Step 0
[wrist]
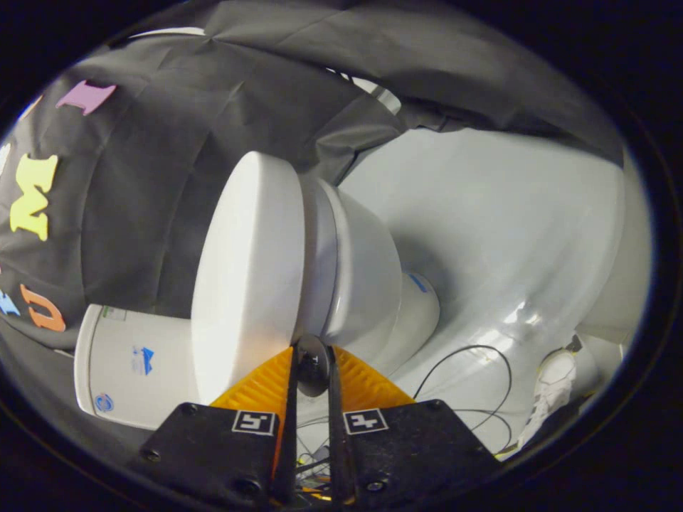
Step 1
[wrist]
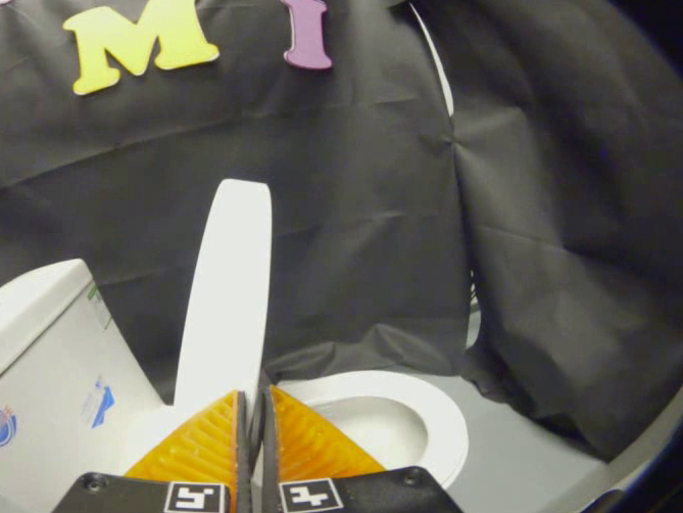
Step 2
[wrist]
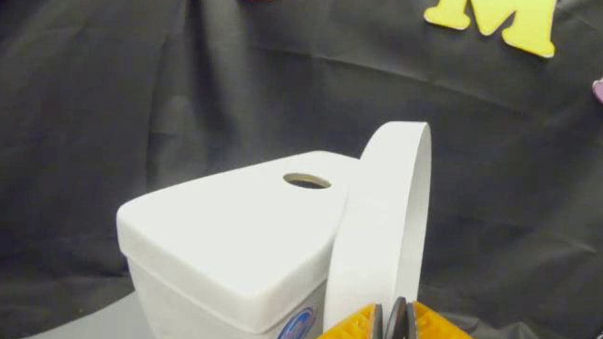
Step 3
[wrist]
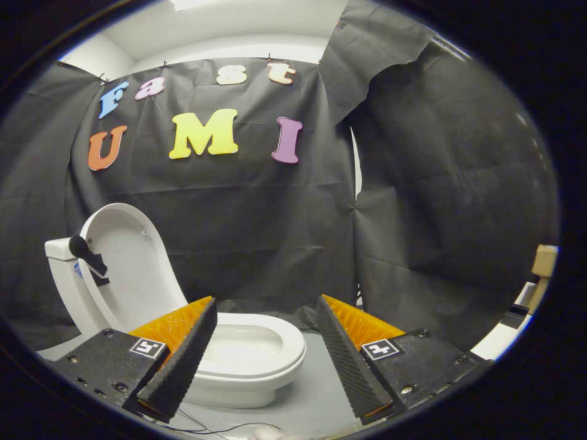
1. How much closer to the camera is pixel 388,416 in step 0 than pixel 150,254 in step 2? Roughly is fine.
10 centimetres
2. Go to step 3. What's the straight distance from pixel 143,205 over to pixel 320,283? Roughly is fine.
115 centimetres
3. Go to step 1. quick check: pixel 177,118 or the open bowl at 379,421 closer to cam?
the open bowl at 379,421
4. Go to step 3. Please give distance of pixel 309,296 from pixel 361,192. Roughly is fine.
76 centimetres
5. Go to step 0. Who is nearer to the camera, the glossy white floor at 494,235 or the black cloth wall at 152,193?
the glossy white floor
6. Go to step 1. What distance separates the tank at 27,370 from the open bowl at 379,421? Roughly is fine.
54 centimetres
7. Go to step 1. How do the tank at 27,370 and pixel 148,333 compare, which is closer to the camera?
the tank at 27,370
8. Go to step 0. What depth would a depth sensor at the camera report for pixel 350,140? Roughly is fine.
85 centimetres
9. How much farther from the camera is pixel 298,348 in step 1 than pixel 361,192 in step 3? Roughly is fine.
15 centimetres
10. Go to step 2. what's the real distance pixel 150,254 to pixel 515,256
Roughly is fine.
104 centimetres
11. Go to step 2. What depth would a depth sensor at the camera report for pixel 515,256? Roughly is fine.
78 centimetres
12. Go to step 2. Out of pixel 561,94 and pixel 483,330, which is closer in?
pixel 561,94
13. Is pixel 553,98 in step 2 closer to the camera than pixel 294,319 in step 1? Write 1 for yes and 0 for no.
1
